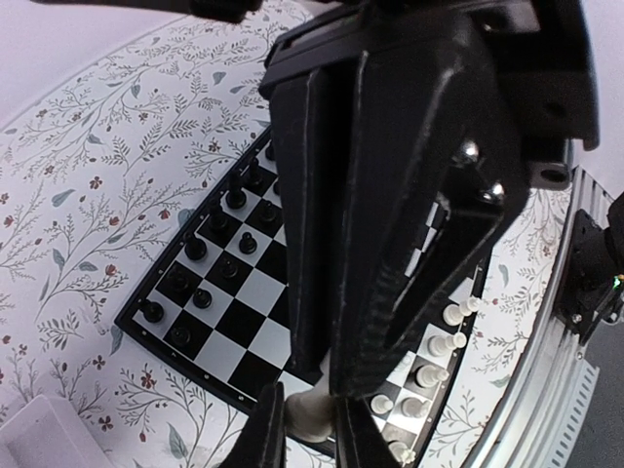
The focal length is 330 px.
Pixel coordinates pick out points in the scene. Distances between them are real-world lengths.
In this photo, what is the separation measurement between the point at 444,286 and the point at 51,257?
0.354m

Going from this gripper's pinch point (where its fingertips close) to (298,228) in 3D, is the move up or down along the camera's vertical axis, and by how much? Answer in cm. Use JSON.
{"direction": "up", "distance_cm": 5.2}

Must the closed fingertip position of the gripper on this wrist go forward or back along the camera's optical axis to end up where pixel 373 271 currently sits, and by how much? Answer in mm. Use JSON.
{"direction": "back", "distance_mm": 29}

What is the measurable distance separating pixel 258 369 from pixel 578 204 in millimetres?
511

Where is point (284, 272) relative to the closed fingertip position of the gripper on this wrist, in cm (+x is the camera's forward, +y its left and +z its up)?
(18.9, 2.2, 1.5)

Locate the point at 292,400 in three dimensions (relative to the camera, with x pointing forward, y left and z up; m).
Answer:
(0.085, 0.005, -0.048)

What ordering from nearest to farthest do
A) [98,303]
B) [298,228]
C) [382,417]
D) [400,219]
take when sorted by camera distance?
1. [400,219]
2. [298,228]
3. [382,417]
4. [98,303]

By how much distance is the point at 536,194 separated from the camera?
1.301 ft

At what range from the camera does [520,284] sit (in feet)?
1.070

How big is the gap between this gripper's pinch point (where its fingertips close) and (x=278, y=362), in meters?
0.165

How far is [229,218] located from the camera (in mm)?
299

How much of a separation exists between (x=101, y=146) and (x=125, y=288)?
0.608 ft

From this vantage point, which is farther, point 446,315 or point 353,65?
point 446,315

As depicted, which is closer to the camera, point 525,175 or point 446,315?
point 525,175

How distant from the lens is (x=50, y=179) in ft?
1.015

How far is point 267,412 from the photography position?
0.247ft

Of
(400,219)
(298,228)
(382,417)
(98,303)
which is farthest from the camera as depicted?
(98,303)

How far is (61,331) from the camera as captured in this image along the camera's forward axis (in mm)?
241

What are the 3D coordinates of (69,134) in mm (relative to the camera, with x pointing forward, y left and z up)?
(342, 310, 123)

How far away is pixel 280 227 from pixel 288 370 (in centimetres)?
12.6

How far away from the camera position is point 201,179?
33.4 centimetres

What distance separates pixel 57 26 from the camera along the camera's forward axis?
0.332 metres

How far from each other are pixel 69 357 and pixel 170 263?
5.30 inches

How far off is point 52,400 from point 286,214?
26.5cm

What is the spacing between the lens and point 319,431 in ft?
0.263

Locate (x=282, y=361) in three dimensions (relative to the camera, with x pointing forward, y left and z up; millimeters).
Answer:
(248, 21, -104)

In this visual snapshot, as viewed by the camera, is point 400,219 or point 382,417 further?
point 382,417
